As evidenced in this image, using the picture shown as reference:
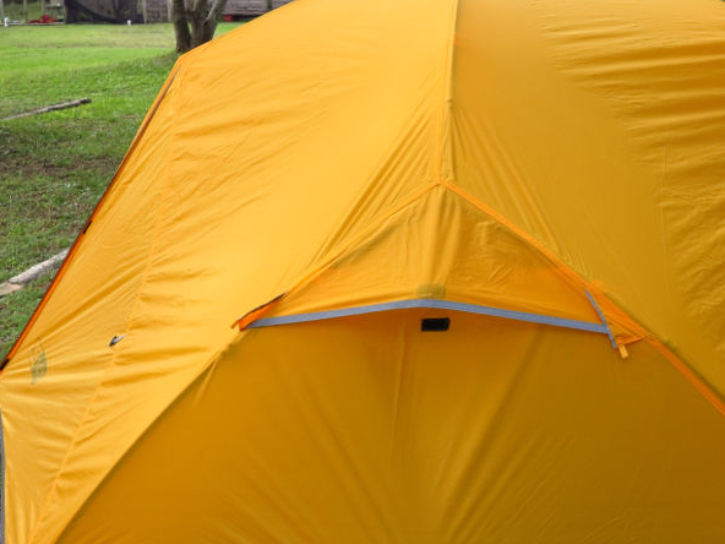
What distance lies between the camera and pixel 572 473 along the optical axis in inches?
101

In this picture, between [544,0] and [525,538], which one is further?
[544,0]

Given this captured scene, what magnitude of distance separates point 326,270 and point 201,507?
70 centimetres

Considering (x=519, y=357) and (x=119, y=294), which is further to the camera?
(x=119, y=294)

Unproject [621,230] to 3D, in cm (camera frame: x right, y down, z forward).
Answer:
(72, -12, 282)

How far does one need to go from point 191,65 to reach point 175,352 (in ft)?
4.58

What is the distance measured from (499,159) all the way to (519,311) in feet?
1.64

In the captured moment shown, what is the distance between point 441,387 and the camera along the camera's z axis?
8.62 ft

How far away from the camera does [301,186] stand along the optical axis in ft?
9.97

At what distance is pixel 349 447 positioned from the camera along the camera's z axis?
8.65ft

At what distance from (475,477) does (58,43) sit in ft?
84.4

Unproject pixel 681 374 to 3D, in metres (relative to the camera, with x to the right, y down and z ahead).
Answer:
(0.83, 0.26, 2.58)

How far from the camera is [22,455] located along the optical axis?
3349mm

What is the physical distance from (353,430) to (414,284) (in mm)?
409

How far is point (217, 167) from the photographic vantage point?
3.36 metres

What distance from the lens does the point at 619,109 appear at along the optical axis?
3.11m

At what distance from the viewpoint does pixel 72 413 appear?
324 cm

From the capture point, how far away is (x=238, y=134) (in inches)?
134

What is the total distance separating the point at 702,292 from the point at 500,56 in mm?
960

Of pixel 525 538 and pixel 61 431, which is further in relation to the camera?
pixel 61 431

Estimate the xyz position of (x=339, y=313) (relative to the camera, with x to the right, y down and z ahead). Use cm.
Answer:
(-6, 11, 266)
